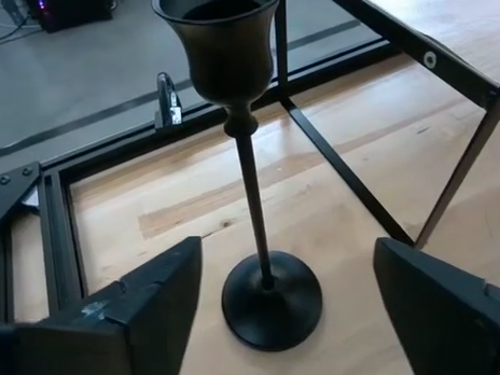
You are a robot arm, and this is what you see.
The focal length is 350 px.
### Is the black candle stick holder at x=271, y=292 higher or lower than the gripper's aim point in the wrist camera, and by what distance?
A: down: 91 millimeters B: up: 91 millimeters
A

